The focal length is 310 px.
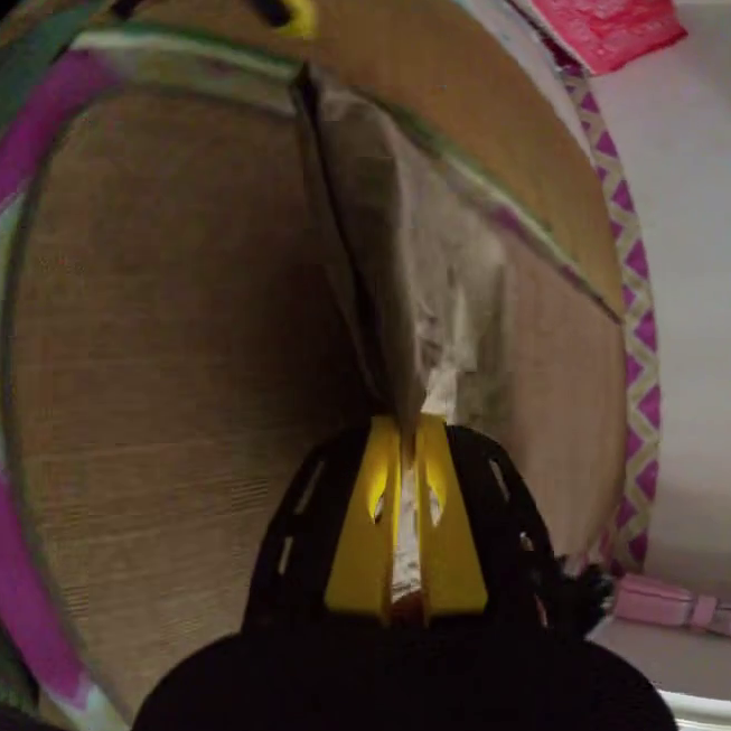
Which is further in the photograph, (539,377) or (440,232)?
(539,377)

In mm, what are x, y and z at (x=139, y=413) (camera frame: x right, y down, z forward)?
(-192, 32, 233)

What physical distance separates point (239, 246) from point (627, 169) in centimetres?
225.1

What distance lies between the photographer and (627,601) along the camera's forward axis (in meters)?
1.006

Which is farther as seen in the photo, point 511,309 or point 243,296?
point 511,309

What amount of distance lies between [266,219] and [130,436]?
238 mm

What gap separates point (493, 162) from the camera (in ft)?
1.982

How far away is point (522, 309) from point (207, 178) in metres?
0.576

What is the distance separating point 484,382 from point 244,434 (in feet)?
1.206

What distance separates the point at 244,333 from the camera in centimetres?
29.3

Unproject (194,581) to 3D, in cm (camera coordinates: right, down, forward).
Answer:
(-16.8, 18.8, 23.1)

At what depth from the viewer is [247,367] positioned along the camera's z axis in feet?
0.957

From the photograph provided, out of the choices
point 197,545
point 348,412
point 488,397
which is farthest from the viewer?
point 488,397

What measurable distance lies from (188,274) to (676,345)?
2013mm

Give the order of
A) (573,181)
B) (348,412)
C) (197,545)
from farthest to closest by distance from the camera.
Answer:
(573,181) → (348,412) → (197,545)

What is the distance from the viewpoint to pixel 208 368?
271 mm

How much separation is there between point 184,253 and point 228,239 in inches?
1.77

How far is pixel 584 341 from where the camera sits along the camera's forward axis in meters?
0.850

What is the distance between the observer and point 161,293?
25.2cm

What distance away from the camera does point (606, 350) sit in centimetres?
103.8

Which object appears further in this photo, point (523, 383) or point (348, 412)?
point (523, 383)

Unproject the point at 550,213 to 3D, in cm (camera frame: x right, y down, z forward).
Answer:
(51.3, -46.7, 78.1)

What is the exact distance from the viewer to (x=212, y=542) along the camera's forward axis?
0.248 metres
